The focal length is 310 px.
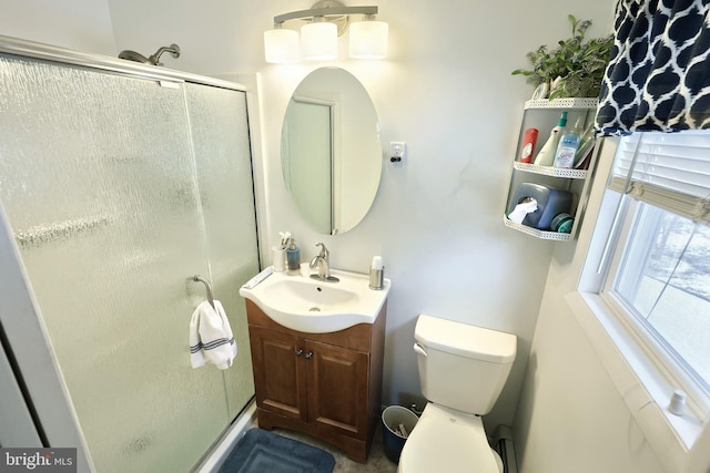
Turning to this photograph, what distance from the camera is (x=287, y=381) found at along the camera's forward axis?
1.59 meters

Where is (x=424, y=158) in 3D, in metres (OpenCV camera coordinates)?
(0.31, -0.35, 1.39)

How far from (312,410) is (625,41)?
183cm

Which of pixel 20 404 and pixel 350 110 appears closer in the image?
pixel 20 404

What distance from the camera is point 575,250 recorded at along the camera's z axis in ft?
3.64

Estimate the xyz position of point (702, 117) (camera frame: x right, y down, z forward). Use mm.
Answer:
(554, -189, 497)

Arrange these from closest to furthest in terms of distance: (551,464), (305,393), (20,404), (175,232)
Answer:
(20,404)
(551,464)
(175,232)
(305,393)

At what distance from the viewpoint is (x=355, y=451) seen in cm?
158

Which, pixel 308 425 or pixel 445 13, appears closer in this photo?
pixel 445 13

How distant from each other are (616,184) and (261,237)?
1601mm

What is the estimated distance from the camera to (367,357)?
1.39 m

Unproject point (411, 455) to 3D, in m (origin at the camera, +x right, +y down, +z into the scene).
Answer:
(0.22, 0.86, 1.22)

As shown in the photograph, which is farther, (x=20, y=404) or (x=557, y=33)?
(x=557, y=33)

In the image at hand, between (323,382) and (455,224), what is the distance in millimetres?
988

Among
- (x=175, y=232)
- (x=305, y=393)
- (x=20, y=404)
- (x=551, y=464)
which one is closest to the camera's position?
(x=20, y=404)

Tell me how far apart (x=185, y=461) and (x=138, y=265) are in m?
1.02

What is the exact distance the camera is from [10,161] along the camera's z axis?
80cm

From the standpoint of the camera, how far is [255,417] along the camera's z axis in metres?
1.86

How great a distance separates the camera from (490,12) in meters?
1.16

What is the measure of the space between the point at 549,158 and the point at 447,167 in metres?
0.39

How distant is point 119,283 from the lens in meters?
1.10

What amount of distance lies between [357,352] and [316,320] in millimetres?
247

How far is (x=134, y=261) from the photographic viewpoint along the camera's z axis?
1.15m
